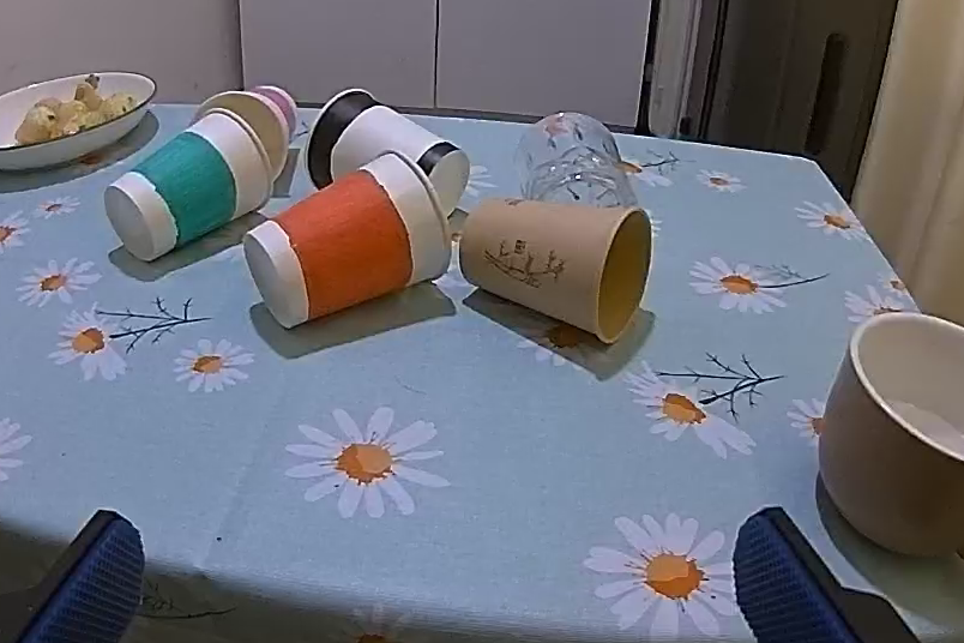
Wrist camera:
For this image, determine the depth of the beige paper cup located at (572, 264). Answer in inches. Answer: 13.8 in.
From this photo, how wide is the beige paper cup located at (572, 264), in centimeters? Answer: 5.7 cm.
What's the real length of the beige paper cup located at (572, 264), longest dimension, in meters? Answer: 0.102 m.
